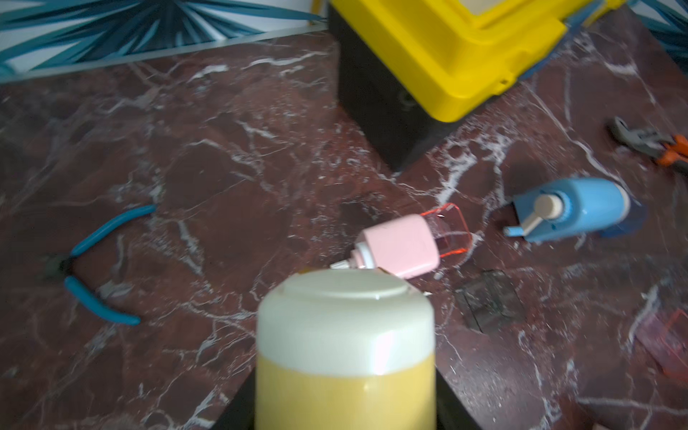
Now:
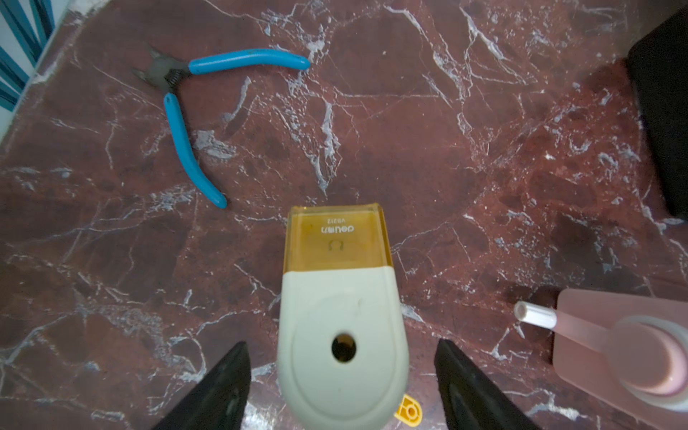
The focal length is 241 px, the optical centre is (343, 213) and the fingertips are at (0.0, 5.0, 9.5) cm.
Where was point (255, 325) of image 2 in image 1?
[193, 376]
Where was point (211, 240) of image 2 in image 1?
[141, 346]
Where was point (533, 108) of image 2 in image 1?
[302, 155]
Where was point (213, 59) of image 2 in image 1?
[88, 239]
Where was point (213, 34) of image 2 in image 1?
[80, 222]
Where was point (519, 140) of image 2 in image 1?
[301, 177]
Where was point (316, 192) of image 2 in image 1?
[195, 277]
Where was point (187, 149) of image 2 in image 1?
[97, 303]
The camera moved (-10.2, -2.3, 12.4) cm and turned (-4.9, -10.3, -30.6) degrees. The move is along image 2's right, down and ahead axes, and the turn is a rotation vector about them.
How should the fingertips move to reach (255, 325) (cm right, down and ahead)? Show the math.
In image 1: (193, 376)
Lens distortion: small, but non-square pixels can throw off triangulation
Depth by eye ≈ 15.7 cm
Right of the camera ≈ -5.8 cm
Down from the camera ≈ 6.9 cm
From the fingertips = (right, down, depth) - fingertips = (-5.8, 6.9, 15.7) - (0.0, 5.0, 9.5) = (-5.8, 1.9, 6.2) cm
Would the fingertips close on that exact spot? no
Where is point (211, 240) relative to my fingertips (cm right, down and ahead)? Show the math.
In image 1: (141, 346)
Lens distortion: small, but non-square pixels can throw off triangulation
Depth by eye ≈ 16.4 cm
Right of the camera = (x - centre x) × depth / focal length = (211 - 343) × 16.4 / 241 = -9.0 cm
Down from the camera = (y - centre y) × depth / focal length = (240 - 213) × 16.4 / 241 = 1.8 cm
From the fingertips = (right, down, depth) - fingertips = (-9.0, 1.8, 16.4) - (0.0, 5.0, 9.5) = (-9.0, -3.2, 6.9) cm
Would the fingertips close on that exact spot? no
